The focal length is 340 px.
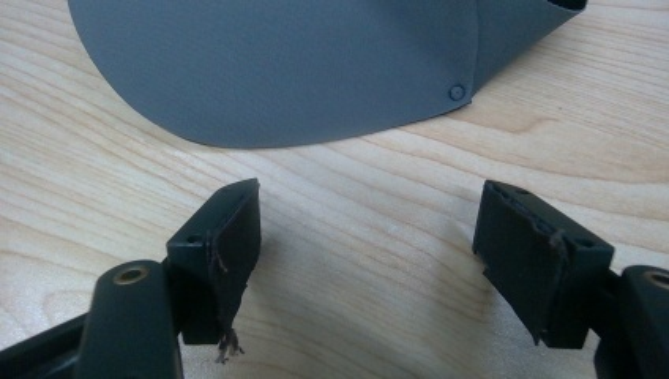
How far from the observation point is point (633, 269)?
62 millimetres

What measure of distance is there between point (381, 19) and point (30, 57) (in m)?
0.156

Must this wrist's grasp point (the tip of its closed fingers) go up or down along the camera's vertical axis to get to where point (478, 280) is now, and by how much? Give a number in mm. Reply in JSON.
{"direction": "down", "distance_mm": 21}

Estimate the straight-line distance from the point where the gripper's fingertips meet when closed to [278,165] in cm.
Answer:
3.5

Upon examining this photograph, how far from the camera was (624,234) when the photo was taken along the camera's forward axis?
0.111m

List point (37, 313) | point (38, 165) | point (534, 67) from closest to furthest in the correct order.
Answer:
point (37, 313), point (38, 165), point (534, 67)

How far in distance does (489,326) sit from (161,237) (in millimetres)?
106

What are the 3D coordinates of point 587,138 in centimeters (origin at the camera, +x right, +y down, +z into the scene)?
(9.6, -1.9, 12.9)

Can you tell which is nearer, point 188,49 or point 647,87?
point 188,49

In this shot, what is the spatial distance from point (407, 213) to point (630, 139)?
0.092 metres

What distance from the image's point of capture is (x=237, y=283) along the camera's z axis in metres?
0.077

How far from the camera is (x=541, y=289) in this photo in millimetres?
69

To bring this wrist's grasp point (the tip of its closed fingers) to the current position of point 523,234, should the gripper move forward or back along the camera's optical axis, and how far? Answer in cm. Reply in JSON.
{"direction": "back", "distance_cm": 3.8}

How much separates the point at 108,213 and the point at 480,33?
14.3 centimetres

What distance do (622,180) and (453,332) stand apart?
83 millimetres

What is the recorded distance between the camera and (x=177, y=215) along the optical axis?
0.382ft

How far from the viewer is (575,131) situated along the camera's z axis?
0.427 ft

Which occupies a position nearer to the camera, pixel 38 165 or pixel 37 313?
pixel 37 313

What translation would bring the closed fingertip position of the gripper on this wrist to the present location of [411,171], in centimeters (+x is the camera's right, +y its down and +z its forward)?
(1.9, -1.3, 1.1)

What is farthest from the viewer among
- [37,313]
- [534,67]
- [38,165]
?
[534,67]

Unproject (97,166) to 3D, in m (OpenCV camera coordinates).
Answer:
(-0.088, -0.008, 0.126)

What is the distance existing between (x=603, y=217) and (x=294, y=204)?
0.341 feet

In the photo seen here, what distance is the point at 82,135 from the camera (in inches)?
5.22

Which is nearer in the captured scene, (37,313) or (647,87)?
(37,313)

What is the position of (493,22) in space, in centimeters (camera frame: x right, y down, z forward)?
(5.4, -5.7, 11.6)

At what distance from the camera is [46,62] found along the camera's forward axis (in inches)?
5.96

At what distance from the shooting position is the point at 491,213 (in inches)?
3.37
